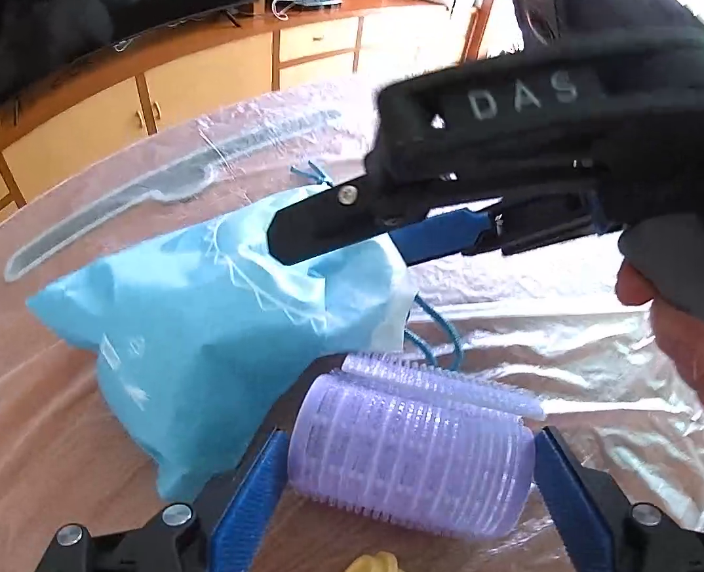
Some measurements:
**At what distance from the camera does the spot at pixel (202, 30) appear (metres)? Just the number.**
1.322

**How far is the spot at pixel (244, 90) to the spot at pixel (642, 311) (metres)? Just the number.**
1.703

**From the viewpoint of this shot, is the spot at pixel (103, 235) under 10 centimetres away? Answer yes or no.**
No.

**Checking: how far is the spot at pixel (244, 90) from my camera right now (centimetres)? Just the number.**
152.8

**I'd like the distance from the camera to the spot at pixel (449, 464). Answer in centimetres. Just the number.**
10.1

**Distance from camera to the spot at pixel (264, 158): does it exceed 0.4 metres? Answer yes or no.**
No.

